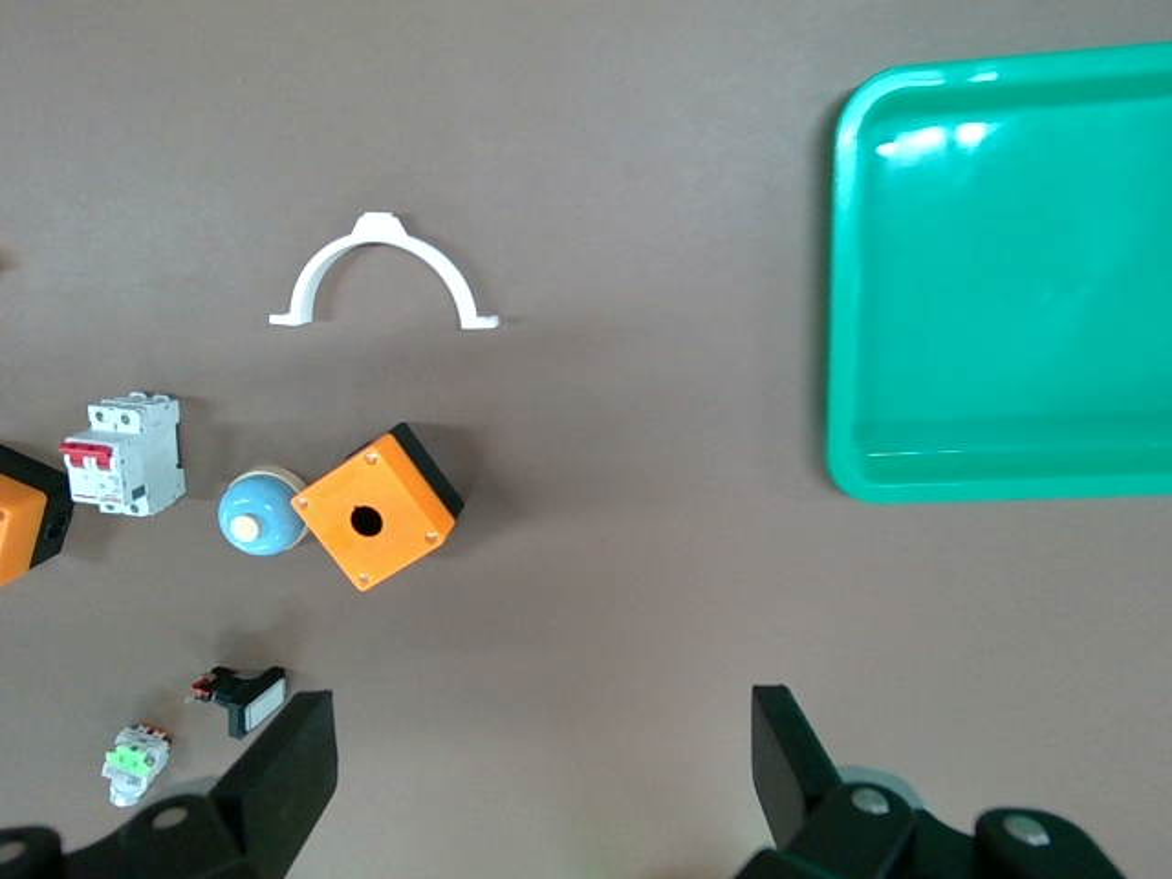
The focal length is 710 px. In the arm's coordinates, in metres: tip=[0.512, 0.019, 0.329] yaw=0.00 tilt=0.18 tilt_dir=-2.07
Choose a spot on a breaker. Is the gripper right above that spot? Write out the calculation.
Breaker: pixel (123, 467)
Where the gripper would land: (611, 394)
Error right in the picture ≈ -0.317 m
Error up in the picture ≈ -0.035 m
Picture right, in the arm's axes = (cos(yaw), sin(yaw)) = (cos(0.00), sin(0.00)) = (1.000, 0.000)
Picture up, in the arm's axes = (-sin(yaw), cos(yaw)) = (0.000, 1.000)
Move = error right · picture right + error up · picture up = -0.317 · (1.000, 0.000) + (-0.035) · (0.000, 1.000) = (-0.317, -0.035) m
Target = tip + move = (0.512, 0.019) + (-0.317, -0.035) = (0.195, -0.016) m
Length of the move = √((-0.317)² + (-0.035)²) = 0.319 m
Lined up (within 0.02 m)? 0.319 ≥ 0.02, so no
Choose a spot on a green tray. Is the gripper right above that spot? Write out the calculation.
Green tray: pixel (1002, 237)
Where the gripper would land: (611, 394)
Error right in the picture ≈ 0.246 m
Error up in the picture ≈ 0.102 m
Picture right, in the arm's axes = (cos(yaw), sin(yaw)) = (cos(0.00), sin(0.00)) = (1.000, 0.000)
Picture up, in the arm's axes = (-sin(yaw), cos(yaw)) = (0.000, 1.000)
Move = error right · picture right + error up · picture up = 0.246 · (1.000, 0.000) + 0.102 · (0.000, 1.000) = (0.246, 0.102) m
Target = tip + move = (0.512, 0.019) + (0.246, 0.102) = (0.758, 0.121) m
Length of the move = √(0.246² + 0.102²) = 0.266 m
Lined up (within 0.02 m)? 0.266 ≥ 0.02, so no
